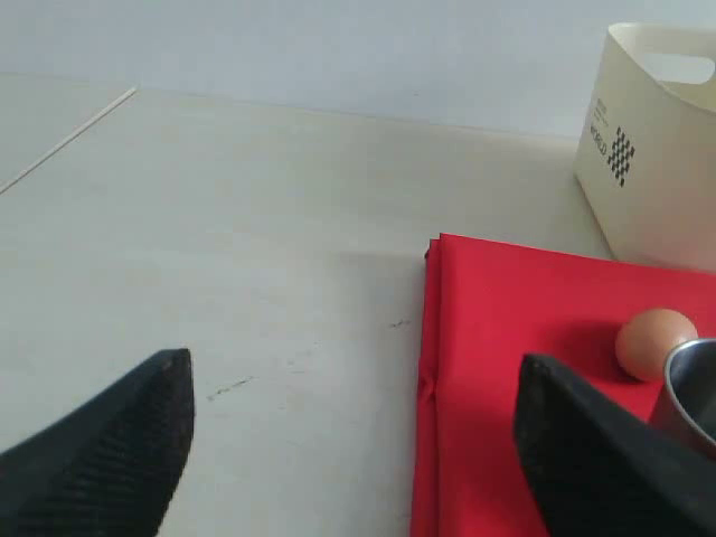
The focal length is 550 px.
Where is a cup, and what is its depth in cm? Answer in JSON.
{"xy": [697, 396], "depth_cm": 25.9}
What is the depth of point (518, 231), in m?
0.492
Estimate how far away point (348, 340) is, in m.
0.371
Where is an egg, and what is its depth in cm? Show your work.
Pixel: (647, 338)
Edge pixels: (626, 370), (676, 311)
Apparent span = sqrt((676 - 626)**2 + (370 - 311)**2) = 77 px
Physical span ~ 4.6 cm
Distance from the camera = focal length * physical span / apparent span = 550 * 4.6 / 77 = 32.9 cm
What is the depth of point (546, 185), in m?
0.564
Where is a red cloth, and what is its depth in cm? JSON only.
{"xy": [500, 301], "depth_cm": 36.3}
